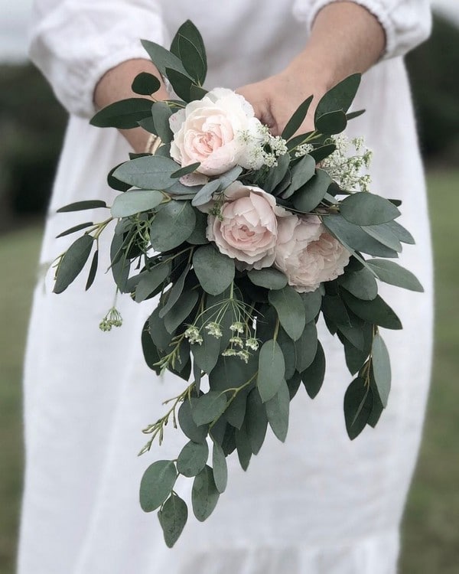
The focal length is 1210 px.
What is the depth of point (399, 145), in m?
1.546
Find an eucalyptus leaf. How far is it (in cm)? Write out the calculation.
Pixel: (356, 237)
Endpoints: (322, 218), (396, 256)
Apparent size = sqrt((396 - 322)^2 + (256 - 218)^2) = 83 px
Real size: about 7.4 cm
Depth = focal length * real size / apparent size = 1210 * 7.4 / 83 = 107.9 cm
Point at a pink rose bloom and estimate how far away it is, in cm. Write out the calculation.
Pixel: (215, 132)
Endpoints: (170, 148), (255, 118)
Apparent size = sqrt((255 - 170)^2 + (148 - 118)^2) = 90 px
Real size: about 8.1 cm
Depth = focal length * real size / apparent size = 1210 * 8.1 / 90 = 108.9 cm
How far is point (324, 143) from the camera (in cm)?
111.1
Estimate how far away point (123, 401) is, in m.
1.530
